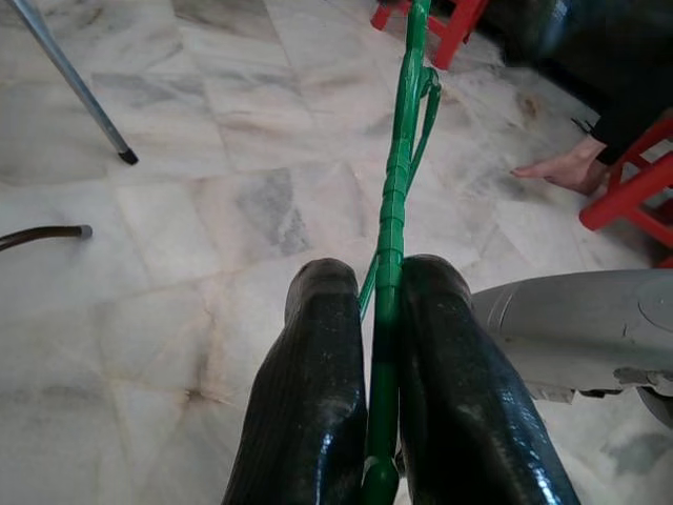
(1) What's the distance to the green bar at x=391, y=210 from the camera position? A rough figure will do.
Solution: about 0.10 m
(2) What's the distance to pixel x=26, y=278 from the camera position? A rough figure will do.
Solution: about 0.80 m
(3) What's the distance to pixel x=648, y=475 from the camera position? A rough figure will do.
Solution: about 1.00 m
